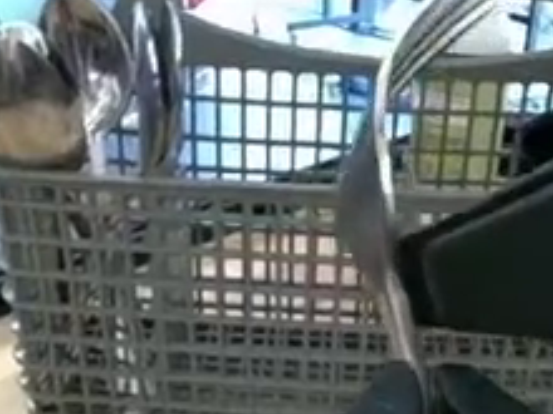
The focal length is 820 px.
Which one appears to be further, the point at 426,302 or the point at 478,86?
the point at 478,86

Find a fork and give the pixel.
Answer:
[385, 99]

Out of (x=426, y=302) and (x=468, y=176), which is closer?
(x=426, y=302)

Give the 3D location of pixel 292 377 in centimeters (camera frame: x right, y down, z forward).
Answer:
(0.7, 7.2, 34.1)

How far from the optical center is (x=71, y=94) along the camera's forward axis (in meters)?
0.306

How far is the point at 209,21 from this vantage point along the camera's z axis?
0.377m

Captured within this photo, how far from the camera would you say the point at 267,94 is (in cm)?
38.7

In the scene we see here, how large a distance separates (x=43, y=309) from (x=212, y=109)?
0.120m

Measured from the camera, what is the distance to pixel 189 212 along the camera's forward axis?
30.9cm

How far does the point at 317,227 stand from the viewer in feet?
1.012

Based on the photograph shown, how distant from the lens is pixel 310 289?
32.1cm

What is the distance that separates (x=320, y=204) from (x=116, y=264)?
8.3 cm

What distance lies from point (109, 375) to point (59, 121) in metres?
0.109

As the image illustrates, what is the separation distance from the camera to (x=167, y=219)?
31.0 centimetres

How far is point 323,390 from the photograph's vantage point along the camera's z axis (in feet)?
1.126

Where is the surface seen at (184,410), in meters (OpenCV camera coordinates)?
(-0.039, 0.088, 0.351)

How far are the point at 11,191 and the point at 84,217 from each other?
0.029 m
